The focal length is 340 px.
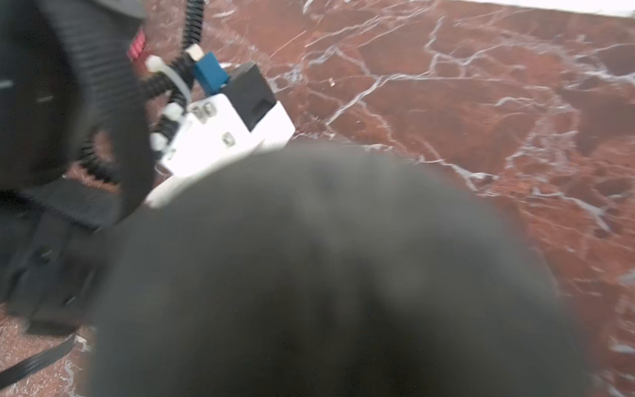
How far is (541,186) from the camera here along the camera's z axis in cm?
29.7

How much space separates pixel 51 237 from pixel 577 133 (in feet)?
1.24

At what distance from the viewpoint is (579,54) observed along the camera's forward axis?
0.36m

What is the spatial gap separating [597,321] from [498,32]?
0.28 metres

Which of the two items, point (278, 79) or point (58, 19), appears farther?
point (278, 79)

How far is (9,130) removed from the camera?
0.267 ft

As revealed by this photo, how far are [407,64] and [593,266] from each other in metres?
0.24

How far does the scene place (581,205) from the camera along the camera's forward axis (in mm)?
286

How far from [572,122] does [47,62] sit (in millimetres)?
375

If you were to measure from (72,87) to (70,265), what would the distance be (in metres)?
0.06

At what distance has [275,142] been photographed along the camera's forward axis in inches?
7.73

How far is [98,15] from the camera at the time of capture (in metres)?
0.08

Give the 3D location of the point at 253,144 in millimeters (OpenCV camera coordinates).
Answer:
(-36, -27, 182)

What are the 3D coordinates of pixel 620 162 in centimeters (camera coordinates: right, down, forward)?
(23.4, -2.6, 29.9)

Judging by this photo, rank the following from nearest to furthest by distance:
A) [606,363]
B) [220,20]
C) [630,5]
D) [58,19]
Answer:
[58,19] → [606,363] → [630,5] → [220,20]

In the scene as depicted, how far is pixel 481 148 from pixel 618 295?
13.5 cm

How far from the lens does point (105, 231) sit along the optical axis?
0.413ft

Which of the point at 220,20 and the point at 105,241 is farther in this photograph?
the point at 220,20

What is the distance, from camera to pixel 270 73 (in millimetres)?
409

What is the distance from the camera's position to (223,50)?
0.45 meters

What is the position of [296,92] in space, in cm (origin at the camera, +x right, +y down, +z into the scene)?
(-2.7, -11.1, 38.7)

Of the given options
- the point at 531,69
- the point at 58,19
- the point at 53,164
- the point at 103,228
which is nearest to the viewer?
the point at 58,19

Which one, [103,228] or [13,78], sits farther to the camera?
[103,228]
